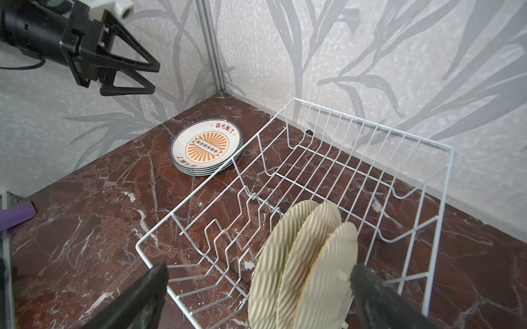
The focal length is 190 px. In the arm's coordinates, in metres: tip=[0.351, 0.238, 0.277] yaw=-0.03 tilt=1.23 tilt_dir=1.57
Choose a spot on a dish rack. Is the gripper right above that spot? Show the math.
Dish rack: at (321, 154)
Going straight down, the gripper lands at: (268, 316)
Error right in the image: about 0.147 m
Error up in the image: about 0.331 m
Image right, in the arm's axes = (cos(yaw), sin(yaw)) = (cos(-0.03), sin(-0.03)) = (1.000, -0.030)
Image up, in the arm's axes = (-sin(yaw), cos(yaw)) = (0.030, 1.000)
Move = error right * image right + error up * image up = 0.147 * (1.000, -0.030) + 0.331 * (0.030, 1.000) = (0.157, 0.327) m
Target = tip + move = (0.351, 0.238) + (0.157, 0.327) = (0.508, 0.565) m
Distance to move = sqrt(0.157^2 + 0.327^2) = 0.363 m
Lined up (within 0.02 m)? 0.363 >= 0.02, so no
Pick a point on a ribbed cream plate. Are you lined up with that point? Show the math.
Ribbed cream plate: at (266, 277)
Going straight down, the gripper lands at: (268, 316)
Error right in the image: about -0.001 m
Error up in the image: about 0.029 m
Image right, in the arm's axes = (cos(yaw), sin(yaw)) = (cos(-0.03), sin(-0.03)) = (1.000, -0.030)
Image up, in the arm's axes = (-sin(yaw), cos(yaw)) = (0.030, 1.000)
Move = error right * image right + error up * image up = -0.001 * (1.000, -0.030) + 0.029 * (0.030, 1.000) = (0.000, 0.029) m
Target = tip + move = (0.351, 0.238) + (0.000, 0.029) = (0.351, 0.267) m
Distance to move = sqrt(0.000^2 + 0.029^2) = 0.029 m
Lined up (within 0.02 m)? 0.029 >= 0.02, so no
